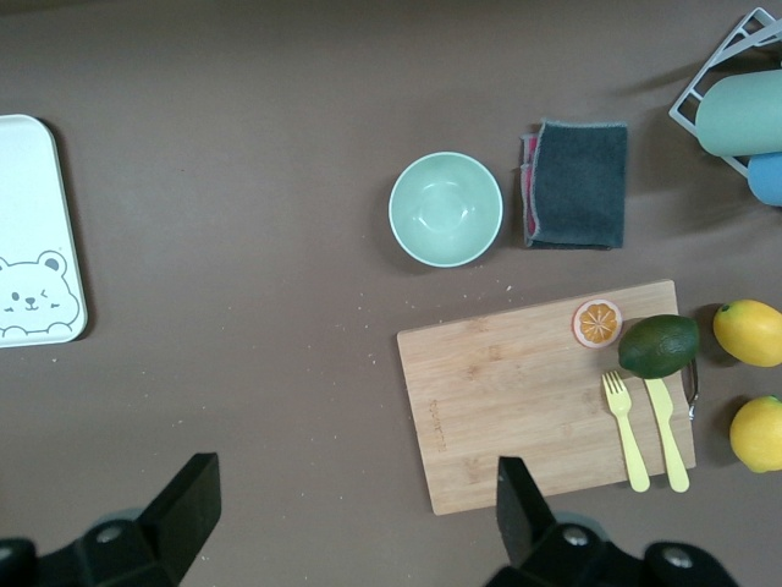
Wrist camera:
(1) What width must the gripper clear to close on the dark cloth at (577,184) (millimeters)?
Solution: 120mm
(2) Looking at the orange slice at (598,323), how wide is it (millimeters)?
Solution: 59mm
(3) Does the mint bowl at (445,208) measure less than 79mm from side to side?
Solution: no
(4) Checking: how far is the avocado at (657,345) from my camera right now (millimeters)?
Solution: 496mm
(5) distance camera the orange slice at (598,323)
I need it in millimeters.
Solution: 546mm
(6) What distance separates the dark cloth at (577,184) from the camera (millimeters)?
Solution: 526mm
